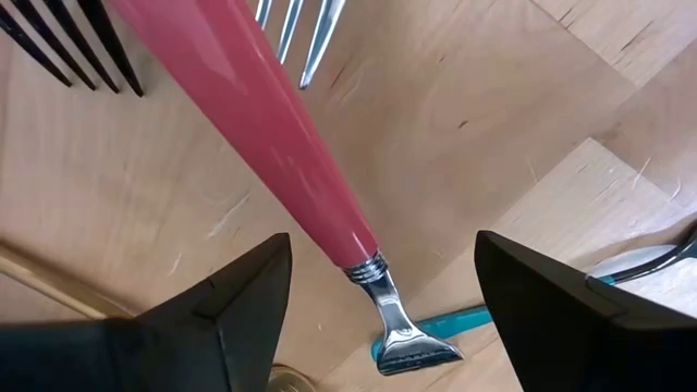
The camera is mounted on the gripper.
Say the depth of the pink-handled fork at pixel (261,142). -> roughly 6.7 cm
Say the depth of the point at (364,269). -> roughly 8.9 cm
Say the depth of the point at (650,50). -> roughly 9.1 cm
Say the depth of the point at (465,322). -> roughly 15.2 cm
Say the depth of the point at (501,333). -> roughly 9.1 cm
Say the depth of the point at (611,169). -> roughly 11.1 cm
